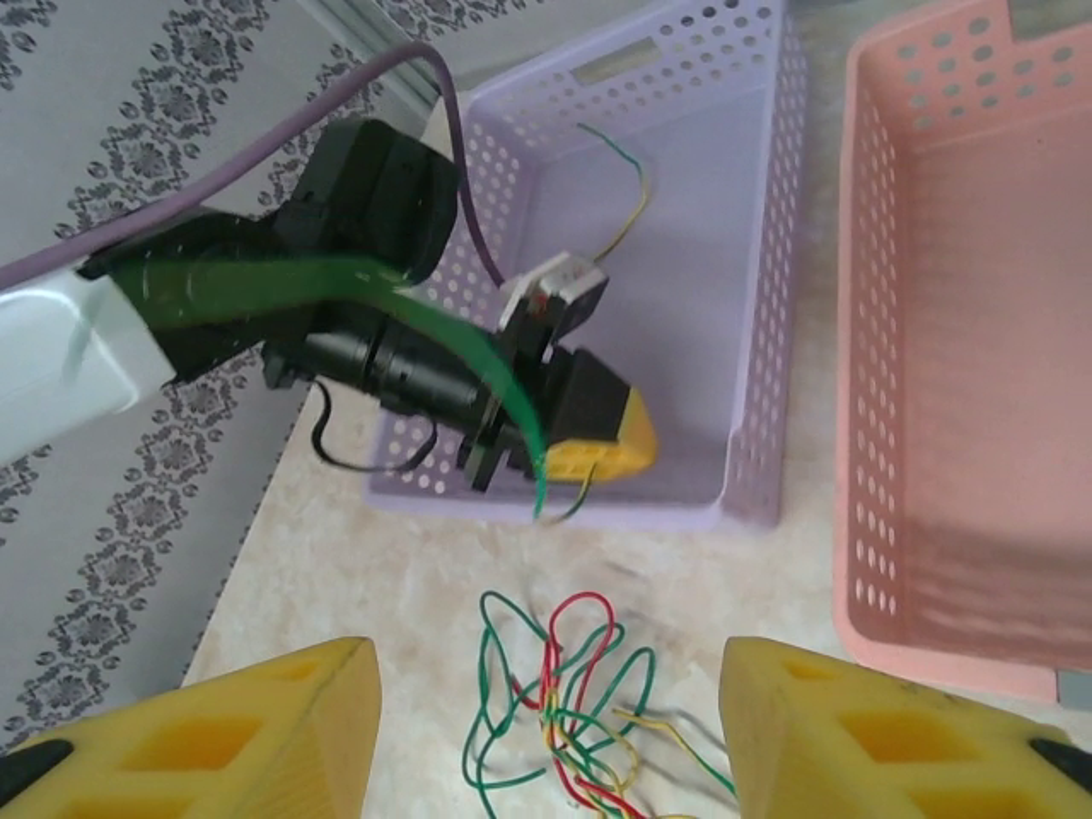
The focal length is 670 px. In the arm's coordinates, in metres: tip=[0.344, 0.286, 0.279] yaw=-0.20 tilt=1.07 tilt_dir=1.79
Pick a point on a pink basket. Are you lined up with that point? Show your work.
Pink basket: pixel (964, 265)
Where the gripper would land if lowered vertically: (922, 731)
Gap right in the picture ≈ 0.072 m
Gap up in the picture ≈ 0.210 m
Picture right, in the arm's axes = (cos(yaw), sin(yaw)) = (cos(-0.20), sin(-0.20)) = (0.980, -0.199)
Picture up, in the arm's axes = (-sin(yaw), cos(yaw)) = (0.199, 0.980)
Move = gap right × picture right + gap up × picture up = 0.072 × (0.980, -0.199) + 0.210 × (0.199, 0.980) = (0.112, 0.191) m
New position = tip + move = (0.344, 0.286) + (0.112, 0.191) = (0.456, 0.477) m
Length of the move = √(0.112² + 0.191²) = 0.221 m
Lined up (within 0.02 m)? 0.221 ≥ 0.02, so no
